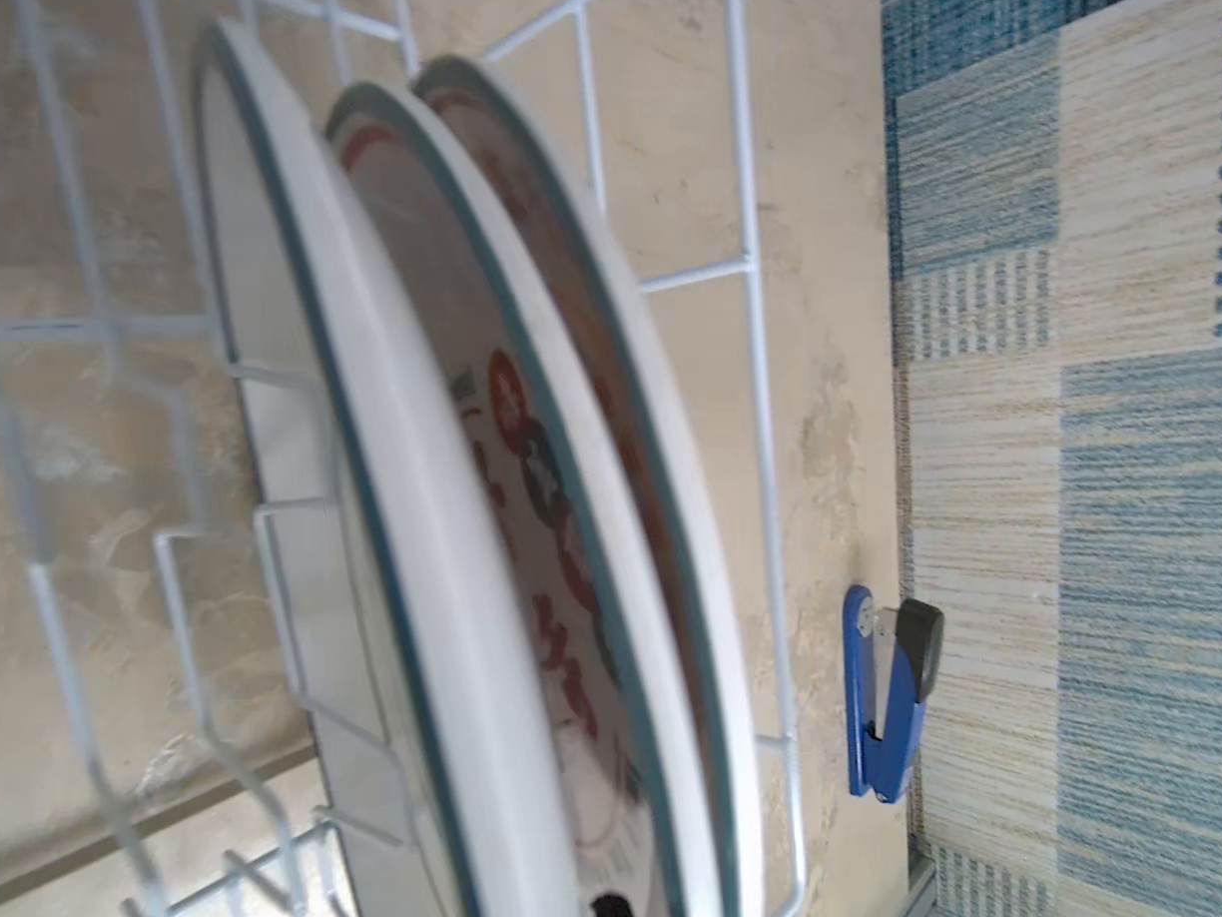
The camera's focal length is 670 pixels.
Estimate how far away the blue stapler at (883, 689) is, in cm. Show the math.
Actual size ≈ 13.6 cm
Opposite edges: (871, 791), (894, 609)
Apparent size = √((894 − 871)² + (791 − 609)²) = 183 px
Distance = focal length × actual size / apparent size = 670 × 13.6 / 183 = 49.8 cm
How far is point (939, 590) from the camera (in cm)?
60.6
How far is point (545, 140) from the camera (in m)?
0.092
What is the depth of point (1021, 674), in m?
0.570
